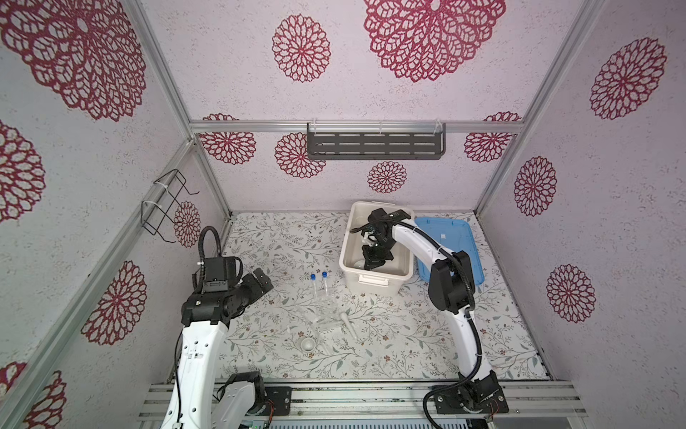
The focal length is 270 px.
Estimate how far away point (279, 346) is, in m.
0.856
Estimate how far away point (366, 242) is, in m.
0.952
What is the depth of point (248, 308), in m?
0.941
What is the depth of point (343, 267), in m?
0.845
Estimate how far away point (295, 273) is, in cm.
103.8
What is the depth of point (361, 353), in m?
0.842
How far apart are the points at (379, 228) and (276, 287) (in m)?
0.464
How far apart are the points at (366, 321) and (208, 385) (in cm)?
56.7
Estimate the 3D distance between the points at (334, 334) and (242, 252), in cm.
51.4
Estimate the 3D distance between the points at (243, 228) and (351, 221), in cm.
51.5
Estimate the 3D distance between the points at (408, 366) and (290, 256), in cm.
58.8
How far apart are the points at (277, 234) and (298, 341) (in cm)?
48.2
